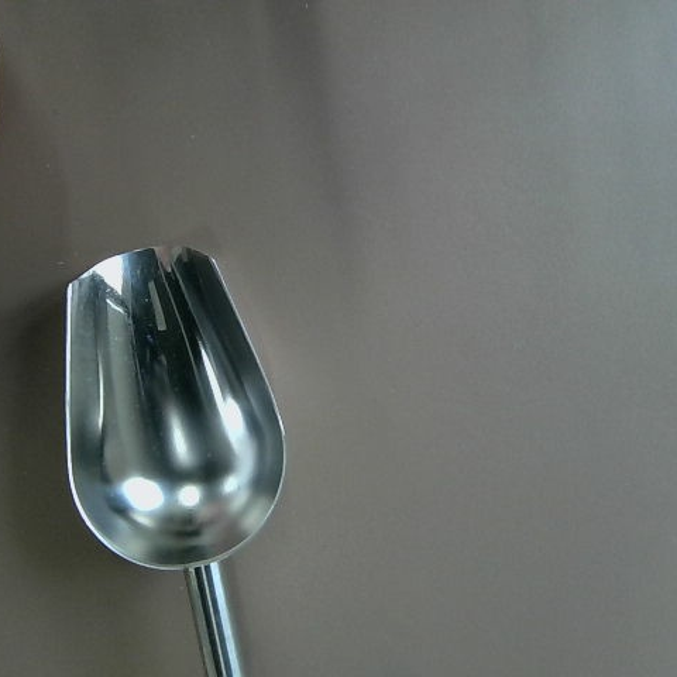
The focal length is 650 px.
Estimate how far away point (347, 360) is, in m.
0.336
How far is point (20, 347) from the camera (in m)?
0.327
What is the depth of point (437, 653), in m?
0.352
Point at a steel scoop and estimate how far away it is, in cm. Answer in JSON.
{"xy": [177, 436], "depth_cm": 30.9}
